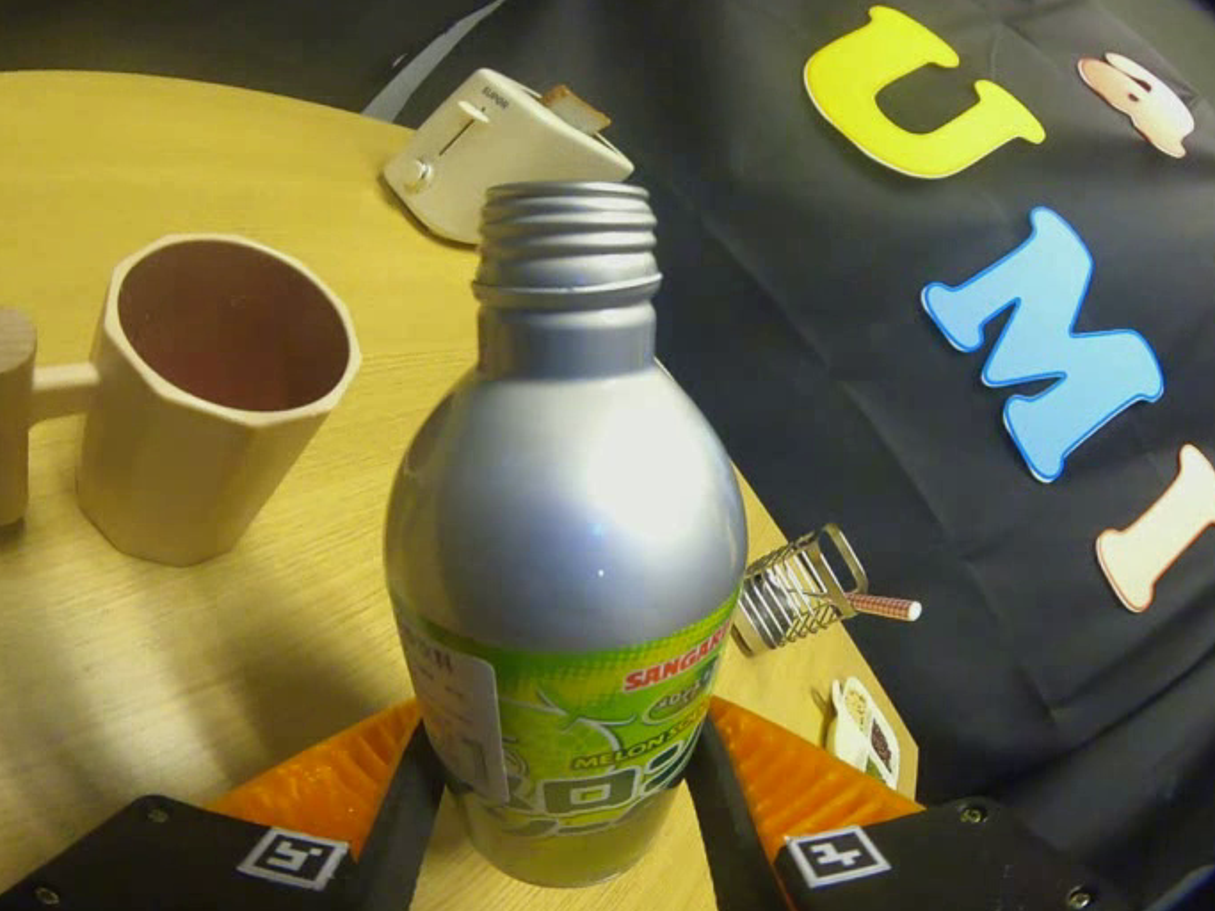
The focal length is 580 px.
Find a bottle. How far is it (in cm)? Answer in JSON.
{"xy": [568, 525], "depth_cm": 7.7}
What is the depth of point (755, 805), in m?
0.089
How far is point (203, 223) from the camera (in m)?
0.321
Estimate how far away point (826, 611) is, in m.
0.411
